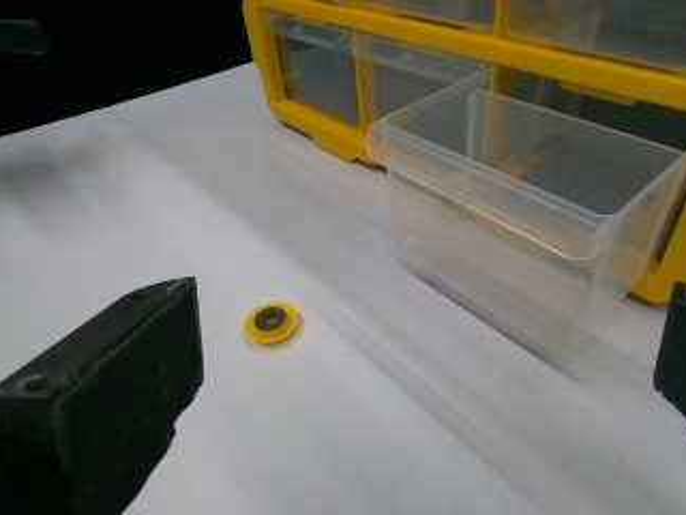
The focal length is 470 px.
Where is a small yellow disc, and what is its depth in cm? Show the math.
Pixel: (273, 320)
Opposite edges: (247, 335), (295, 311)
Apparent size = √((295 − 247)² + (335 − 311)²) = 54 px
Real size ≈ 2.9 cm
Distance = focal length × real size / apparent size = 470 × 2.9 / 54 = 25.2 cm
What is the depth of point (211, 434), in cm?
21.4
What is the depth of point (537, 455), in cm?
19.8
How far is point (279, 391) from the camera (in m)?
0.23
